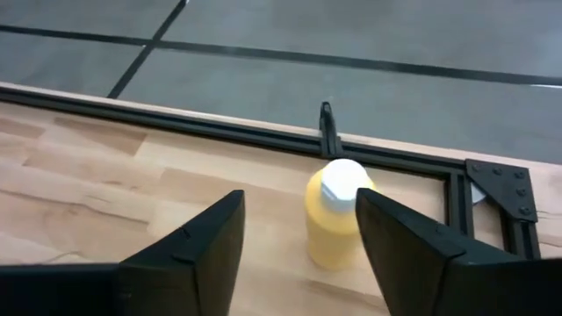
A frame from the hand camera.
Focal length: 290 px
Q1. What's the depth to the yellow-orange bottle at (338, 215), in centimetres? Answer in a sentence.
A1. The yellow-orange bottle at (338, 215) is at a depth of 18.1 cm.

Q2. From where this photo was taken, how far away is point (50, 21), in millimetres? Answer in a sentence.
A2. The z-distance from the camera to point (50, 21) is 2308 mm.

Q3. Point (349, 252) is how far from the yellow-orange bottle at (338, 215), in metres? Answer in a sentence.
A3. distance from the yellow-orange bottle at (338, 215) to point (349, 252) is roughly 0.075 m

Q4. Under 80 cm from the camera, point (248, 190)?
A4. Yes.

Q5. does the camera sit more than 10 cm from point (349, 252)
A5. Yes.

